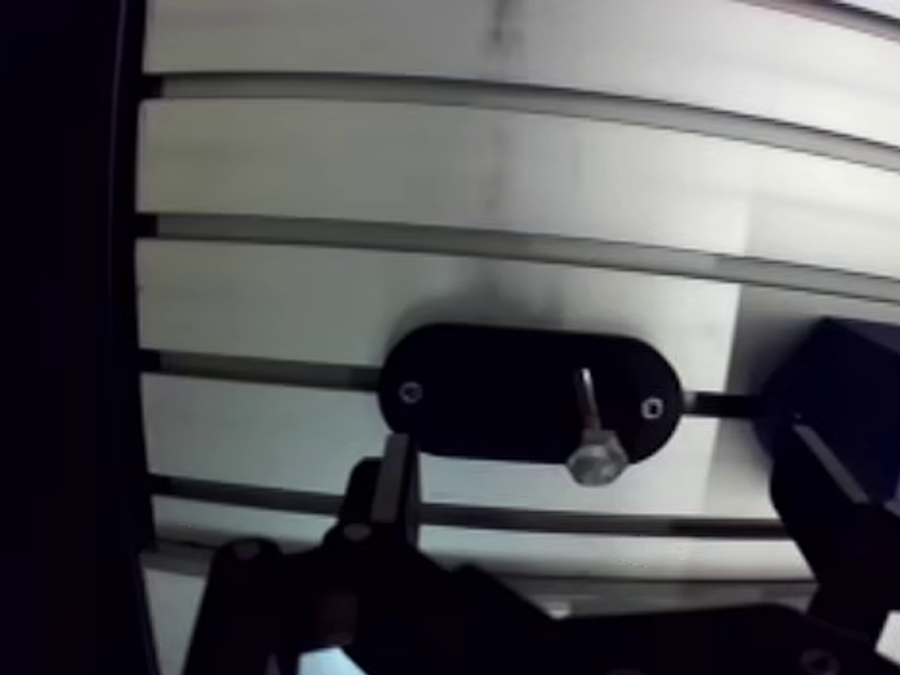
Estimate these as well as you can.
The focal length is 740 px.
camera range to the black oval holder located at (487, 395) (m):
0.238
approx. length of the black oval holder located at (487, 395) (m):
0.103
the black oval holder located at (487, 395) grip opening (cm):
4.4
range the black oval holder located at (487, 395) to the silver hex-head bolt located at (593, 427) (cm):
3.8
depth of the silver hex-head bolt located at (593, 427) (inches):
8.6
